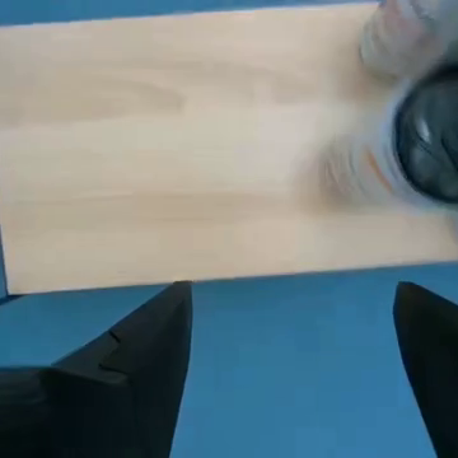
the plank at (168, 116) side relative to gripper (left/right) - Left.
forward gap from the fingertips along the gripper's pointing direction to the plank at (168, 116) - 21.1 centimeters.
